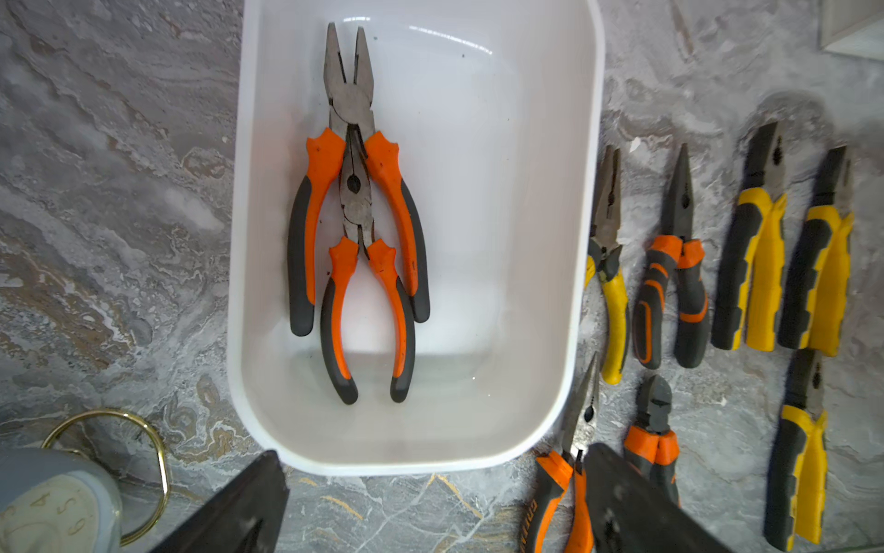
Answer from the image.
Coming at the wide-spread orange pliers at x=351, y=152 from the side nearest the gripper: is that from the right or left in the image?
right

With the camera turned upside down around its lens axis, which side of the front-row pliers at x=677, y=254 would the wide-spread orange pliers at x=351, y=152 be on, right or left?
right

Compared with the wide-spread orange pliers at x=351, y=152, does the front-row pliers at x=677, y=254 have more room between it and the photo's bottom edge?
no

